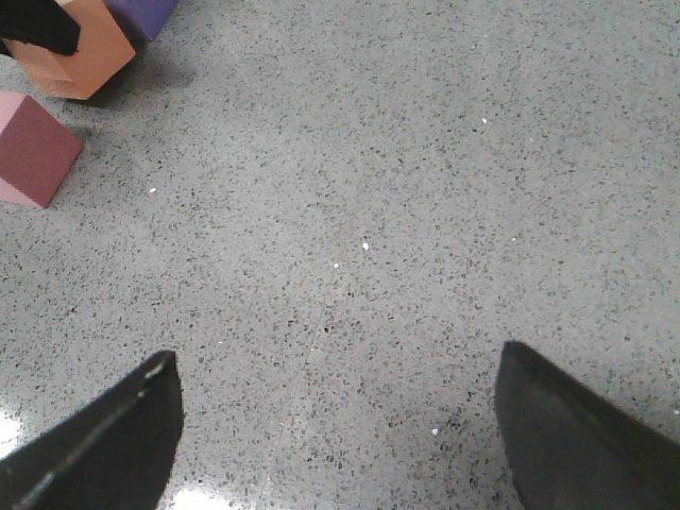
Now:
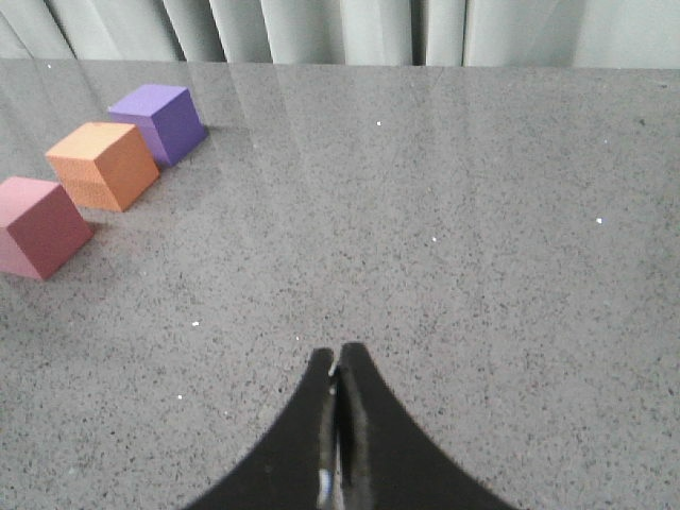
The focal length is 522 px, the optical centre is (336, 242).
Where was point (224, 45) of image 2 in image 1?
out of view
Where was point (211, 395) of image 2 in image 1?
[254, 339]
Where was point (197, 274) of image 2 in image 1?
[210, 190]
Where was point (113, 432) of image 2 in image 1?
hidden
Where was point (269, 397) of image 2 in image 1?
[315, 339]
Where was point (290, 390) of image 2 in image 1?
[337, 329]
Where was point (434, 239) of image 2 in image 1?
[484, 121]
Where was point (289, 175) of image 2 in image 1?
[296, 41]
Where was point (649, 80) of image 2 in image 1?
out of view
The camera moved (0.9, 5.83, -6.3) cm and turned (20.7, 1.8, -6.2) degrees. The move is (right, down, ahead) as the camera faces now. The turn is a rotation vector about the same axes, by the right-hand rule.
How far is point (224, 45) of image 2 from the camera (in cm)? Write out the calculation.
Match in image 1: out of view, so can't triangulate
Estimated depth ≈ 73.9 cm
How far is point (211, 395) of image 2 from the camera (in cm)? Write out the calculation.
Match in image 1: (254, 339)
Lens distortion: small
Corrected for the turn = (254, 339) rotated by (-20.7, -1.8, 6.2) degrees = (201, 547)
Shift in y = 547 - 395 = 152 px
Pixels from centre = 547 - 242 = 305 px
Depth = (focal length * move down - pixels from centre * move ahead) / shift = (522 * 5.83 - 305 * (-6.3)) / 152 = (3043.26 - (-1921.5)) / 152 = 4964.76 / 152 = 32.7 cm
